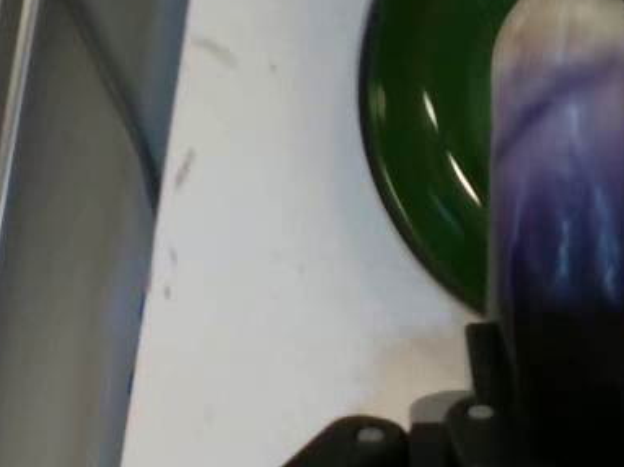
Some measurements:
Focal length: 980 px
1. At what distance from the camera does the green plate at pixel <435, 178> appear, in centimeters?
Approx. 38.5 cm.
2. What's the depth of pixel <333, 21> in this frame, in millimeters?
Approx. 420 mm.
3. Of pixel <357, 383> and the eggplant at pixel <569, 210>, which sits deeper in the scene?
Pixel <357, 383>.
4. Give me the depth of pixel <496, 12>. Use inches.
Approx. 15.3 in.
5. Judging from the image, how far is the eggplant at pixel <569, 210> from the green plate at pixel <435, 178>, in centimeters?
Approx. 23.3 cm.
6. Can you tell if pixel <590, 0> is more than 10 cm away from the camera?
Yes.
